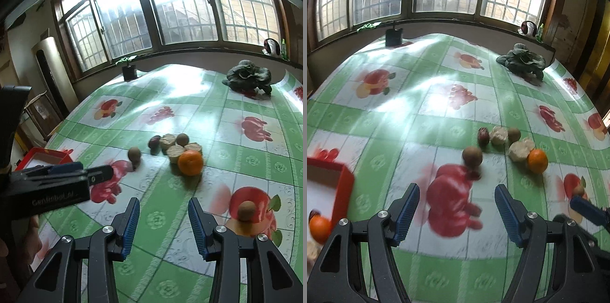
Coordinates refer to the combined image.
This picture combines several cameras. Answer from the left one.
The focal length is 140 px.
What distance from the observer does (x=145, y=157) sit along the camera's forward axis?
0.241 m

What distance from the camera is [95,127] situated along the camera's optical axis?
39.0 cm

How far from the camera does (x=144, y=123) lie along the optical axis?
32.9 cm

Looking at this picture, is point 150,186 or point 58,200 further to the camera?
point 150,186

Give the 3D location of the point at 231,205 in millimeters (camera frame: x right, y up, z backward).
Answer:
(94, -62, -141)

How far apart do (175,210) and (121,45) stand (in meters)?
1.906

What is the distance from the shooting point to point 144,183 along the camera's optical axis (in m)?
0.200

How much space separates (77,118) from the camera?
1.434 feet

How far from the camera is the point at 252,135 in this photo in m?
0.218

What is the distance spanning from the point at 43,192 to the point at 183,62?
1381 millimetres

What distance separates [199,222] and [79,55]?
2.473 metres

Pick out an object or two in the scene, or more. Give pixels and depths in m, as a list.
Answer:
- brown round fruit [135,155]: 0.227 m
- lone brown fruit [247,211]: 0.114 m
- table [190,162]: 0.174 m

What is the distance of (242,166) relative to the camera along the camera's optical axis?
0.579ft

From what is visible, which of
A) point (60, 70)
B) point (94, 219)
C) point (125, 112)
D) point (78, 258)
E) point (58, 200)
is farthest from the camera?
point (60, 70)

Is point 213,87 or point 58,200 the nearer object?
point 58,200

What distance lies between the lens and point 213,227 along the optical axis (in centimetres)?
7.2

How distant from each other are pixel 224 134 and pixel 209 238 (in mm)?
213

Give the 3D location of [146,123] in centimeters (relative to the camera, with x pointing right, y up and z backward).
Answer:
(-1.2, 6.4, -32.7)
